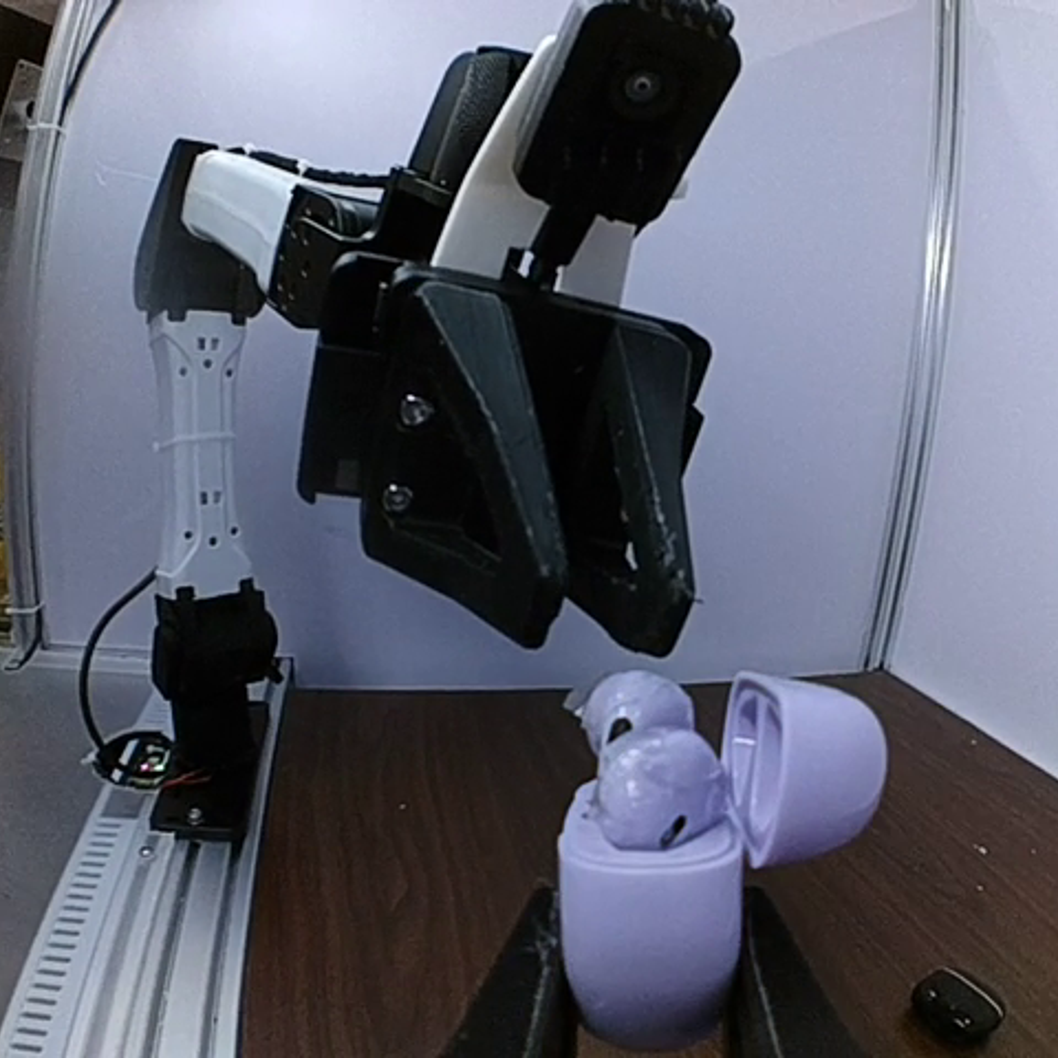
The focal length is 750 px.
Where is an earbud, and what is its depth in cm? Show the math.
Pixel: (662, 792)
Endpoints: (596, 789), (726, 789)
Size in pixels = 726 − 596 = 130 px
Real size ≈ 1.4 cm
Depth = focal length × real size ÷ size in pixels = 750 × 1.4 ÷ 130 = 8.1 cm
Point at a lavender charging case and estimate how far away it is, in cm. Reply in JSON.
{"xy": [653, 920], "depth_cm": 6.8}
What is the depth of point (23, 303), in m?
0.526
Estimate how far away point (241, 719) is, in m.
0.495
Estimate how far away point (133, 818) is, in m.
0.406
